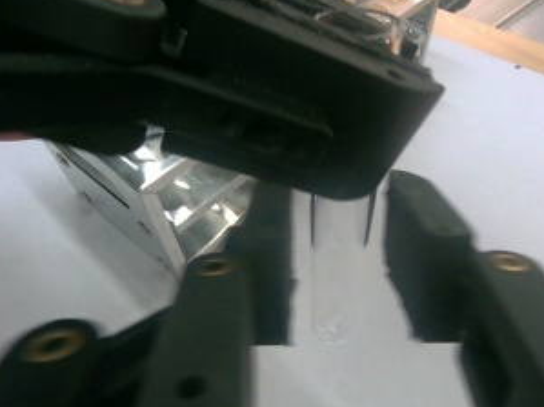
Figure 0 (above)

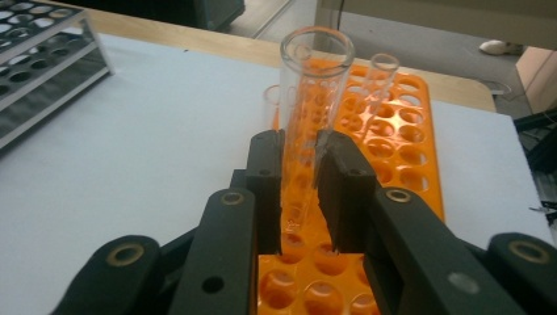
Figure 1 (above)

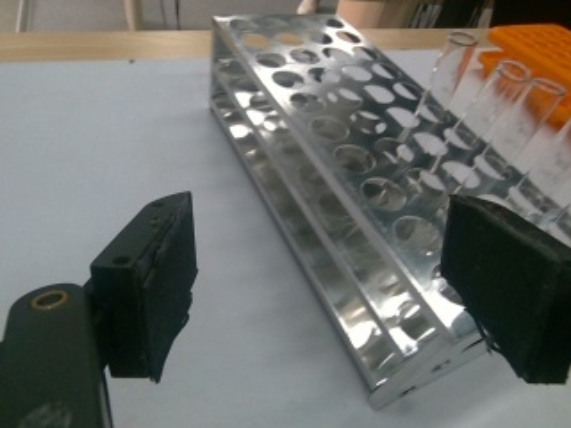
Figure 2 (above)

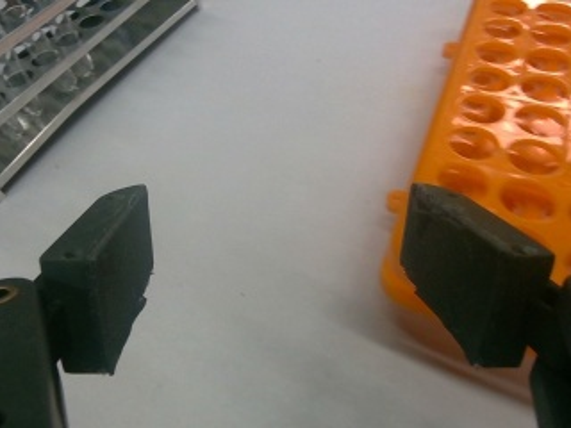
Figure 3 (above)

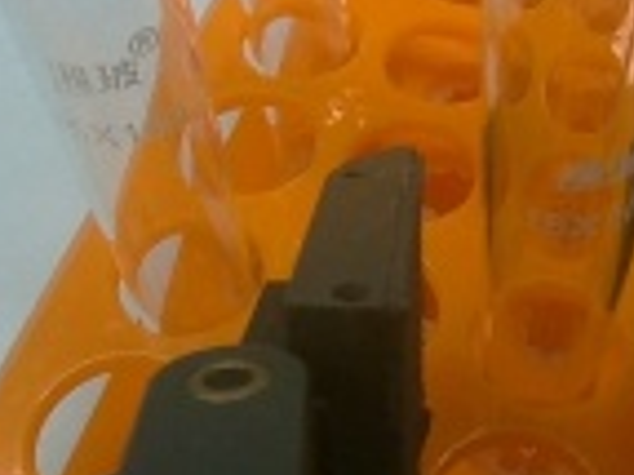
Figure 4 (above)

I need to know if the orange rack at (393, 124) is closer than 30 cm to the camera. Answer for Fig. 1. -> yep
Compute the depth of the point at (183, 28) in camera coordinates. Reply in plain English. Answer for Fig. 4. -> 8.7 cm.
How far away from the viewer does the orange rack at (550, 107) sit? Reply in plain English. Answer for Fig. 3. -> That's 17.5 cm.
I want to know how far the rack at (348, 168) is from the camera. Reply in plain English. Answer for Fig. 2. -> About 17.3 cm.
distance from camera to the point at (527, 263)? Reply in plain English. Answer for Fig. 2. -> 7.4 cm.
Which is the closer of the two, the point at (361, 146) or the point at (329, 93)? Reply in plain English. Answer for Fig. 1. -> That's the point at (329, 93).
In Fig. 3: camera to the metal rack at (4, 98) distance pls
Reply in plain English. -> It's about 21.3 cm away.
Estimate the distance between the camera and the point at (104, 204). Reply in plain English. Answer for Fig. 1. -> I'd estimate 22.3 cm.
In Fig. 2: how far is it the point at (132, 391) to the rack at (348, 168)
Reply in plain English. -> I get 13.4 cm.
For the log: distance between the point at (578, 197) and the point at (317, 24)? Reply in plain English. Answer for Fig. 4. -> Just about 7.4 cm.
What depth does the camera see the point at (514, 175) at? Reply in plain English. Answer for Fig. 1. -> Close to 25.6 cm.
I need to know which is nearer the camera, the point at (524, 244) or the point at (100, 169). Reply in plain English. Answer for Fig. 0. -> the point at (100, 169)
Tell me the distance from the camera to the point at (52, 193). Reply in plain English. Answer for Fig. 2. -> The depth is 22.7 cm.
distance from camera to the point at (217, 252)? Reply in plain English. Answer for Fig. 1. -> Somewhere near 5.5 cm.
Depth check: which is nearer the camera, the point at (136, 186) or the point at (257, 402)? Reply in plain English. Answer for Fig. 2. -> Should be the point at (257, 402).
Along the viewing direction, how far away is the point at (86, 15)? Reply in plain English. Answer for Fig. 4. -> About 7.9 cm.
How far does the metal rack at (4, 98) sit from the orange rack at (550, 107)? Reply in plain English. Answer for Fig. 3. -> I'd say 28.2 cm.
